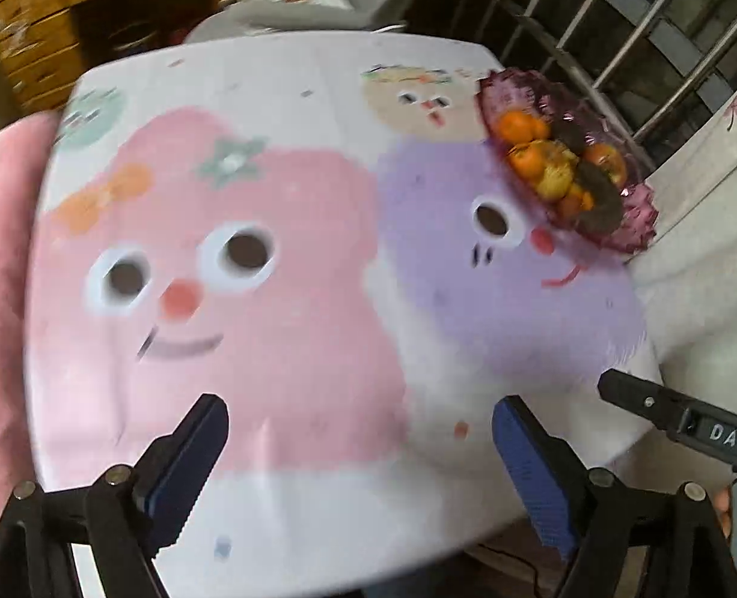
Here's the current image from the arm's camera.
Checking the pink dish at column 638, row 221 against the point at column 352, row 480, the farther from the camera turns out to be the pink dish at column 638, row 221.
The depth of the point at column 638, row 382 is 15.6 centimetres.
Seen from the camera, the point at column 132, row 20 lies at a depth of 96.8 centimetres.
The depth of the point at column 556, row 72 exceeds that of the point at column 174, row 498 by 45.5 centimetres.
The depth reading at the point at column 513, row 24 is 57.5 centimetres.
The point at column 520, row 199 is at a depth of 39.3 centimetres.
